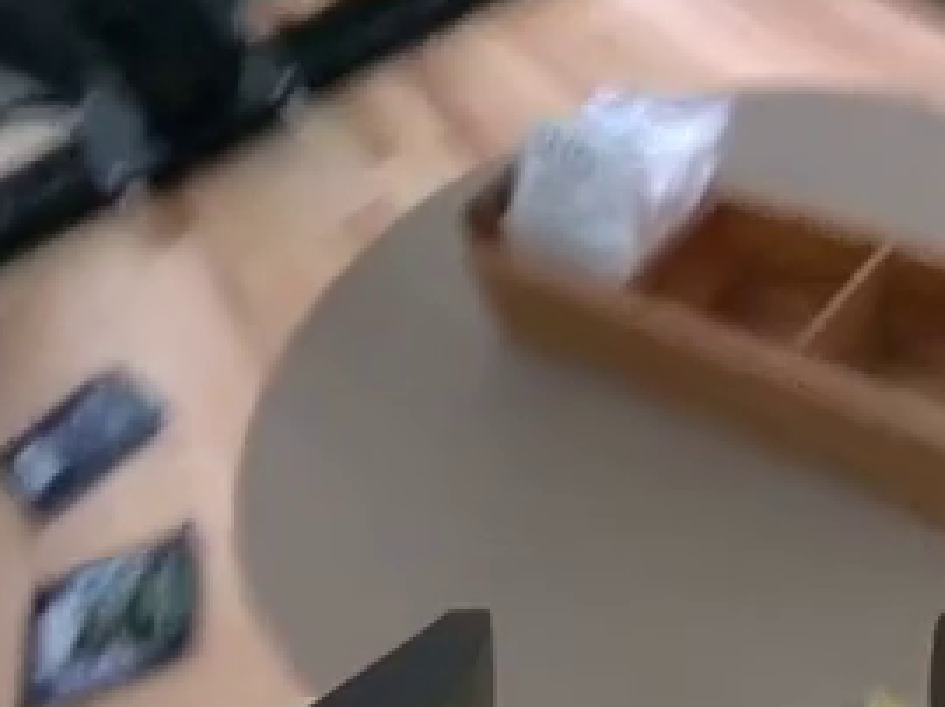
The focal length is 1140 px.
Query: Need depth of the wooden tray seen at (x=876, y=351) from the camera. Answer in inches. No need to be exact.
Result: 17
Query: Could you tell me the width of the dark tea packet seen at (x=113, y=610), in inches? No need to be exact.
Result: 3
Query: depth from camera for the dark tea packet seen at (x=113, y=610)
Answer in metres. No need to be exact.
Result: 0.46
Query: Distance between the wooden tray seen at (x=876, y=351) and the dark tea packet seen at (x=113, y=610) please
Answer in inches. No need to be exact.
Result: 13
